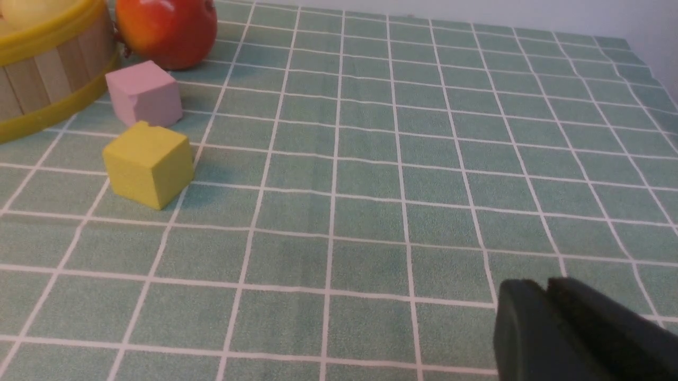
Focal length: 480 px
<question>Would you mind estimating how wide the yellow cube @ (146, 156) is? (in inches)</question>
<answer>2.1</answer>
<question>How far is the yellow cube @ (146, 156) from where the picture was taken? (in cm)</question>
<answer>27.9</answer>
